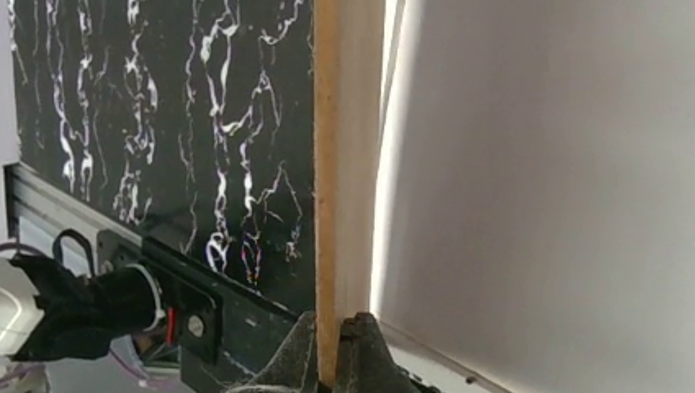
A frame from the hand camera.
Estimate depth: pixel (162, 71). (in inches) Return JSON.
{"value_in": 24.3}

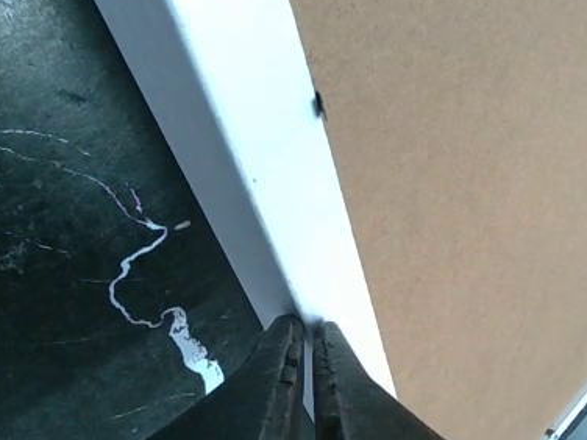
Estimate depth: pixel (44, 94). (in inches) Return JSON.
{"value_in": 4.2}

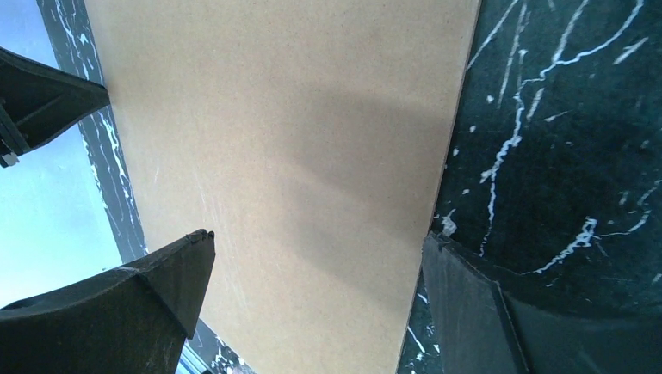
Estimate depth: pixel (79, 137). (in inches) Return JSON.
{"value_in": 17.2}

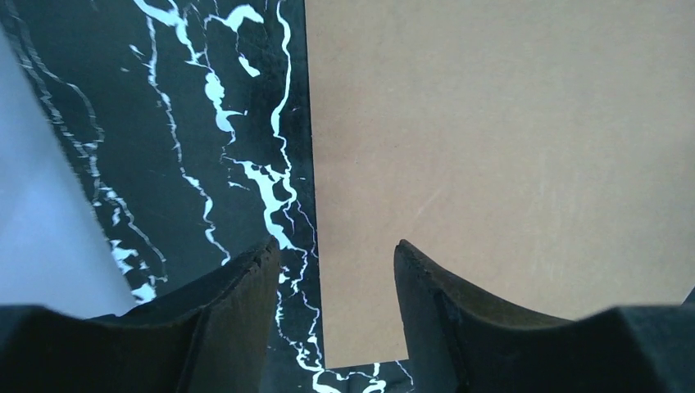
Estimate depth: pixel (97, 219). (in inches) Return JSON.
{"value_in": 7.5}

